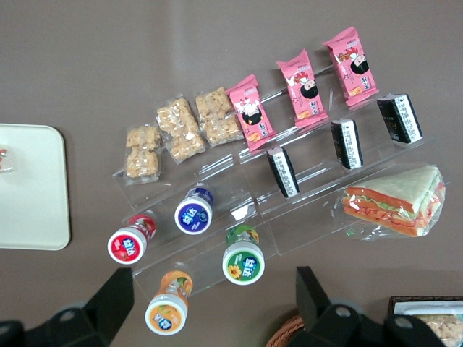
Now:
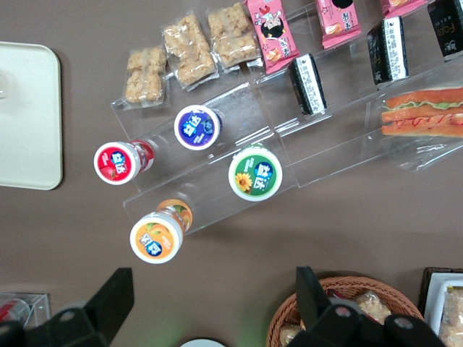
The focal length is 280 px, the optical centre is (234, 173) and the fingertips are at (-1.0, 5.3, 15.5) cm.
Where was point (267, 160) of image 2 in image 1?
[252, 255]
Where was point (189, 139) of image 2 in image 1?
[187, 226]
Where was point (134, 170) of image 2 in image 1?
[142, 252]
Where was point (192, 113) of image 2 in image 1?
[189, 206]
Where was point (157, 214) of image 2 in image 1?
[166, 296]
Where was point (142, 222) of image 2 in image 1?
[155, 304]
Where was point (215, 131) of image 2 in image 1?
[209, 219]
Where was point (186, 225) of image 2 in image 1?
[188, 294]
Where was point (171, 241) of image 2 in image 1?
[179, 318]
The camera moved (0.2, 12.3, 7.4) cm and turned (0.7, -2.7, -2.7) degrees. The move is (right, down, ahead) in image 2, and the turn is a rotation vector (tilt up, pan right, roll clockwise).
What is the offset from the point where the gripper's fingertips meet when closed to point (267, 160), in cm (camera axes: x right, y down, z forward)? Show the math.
Same point in image 1: (252, 255)
Lens distortion: small
With the camera's turn undone = (252, 255) rotated by (-0.7, 2.7, 2.7) degrees = (261, 260)
Parallax in y = 260 - 160 = 100 px
Pixels from centre = 260 - 173 = 87 px
Depth = (focal length * move down - pixels from centre * move ahead) / parallax = (280 * 12.3 - 87 * 7.4) / 100 = (3444 - 643.8) / 100 = 2800.2 / 100 = 28.0 cm
Right of the camera = (x - centre x) * depth / focal length = (267 - 234) * 28.0 / 280 = 3.3 cm
Down from the camera = (y - centre y) * depth / focal length = (160 - 173) * 28.0 / 280 = -1.3 cm
Offset = (right, down, depth) - fingertips = (3.3, -1.3, 28.0) - (-1.0, 5.3, 15.5) = (4.3, -6.6, 12.5) cm
Would closing now pinch that exact spot? no
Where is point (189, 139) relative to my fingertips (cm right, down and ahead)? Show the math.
Same point in image 1: (187, 226)
Lens distortion: small
With the camera's turn undone = (187, 226) rotated by (-0.7, 2.7, 2.7) degrees = (198, 227)
Parallax in y = 227 - 139 = 88 px
Pixels from centre = 227 - 173 = 54 px
Depth = (focal length * move down - pixels from centre * move ahead) / parallax = (280 * 12.3 - 54 * 7.4) / 88 = (3444 - 399.6) / 88 = 3044.4 / 88 = 34.6 cm
Right of the camera = (x - centre x) * depth / focal length = (189 - 234) * 34.6 / 280 = -5.6 cm
Down from the camera = (y - centre y) * depth / focal length = (139 - 173) * 34.6 / 280 = -4.2 cm
Offset = (right, down, depth) - fingertips = (-5.6, -4.2, 34.6) - (-1.0, 5.3, 15.5) = (-4.6, -9.5, 19.1) cm
Would closing now pinch that exact spot? no
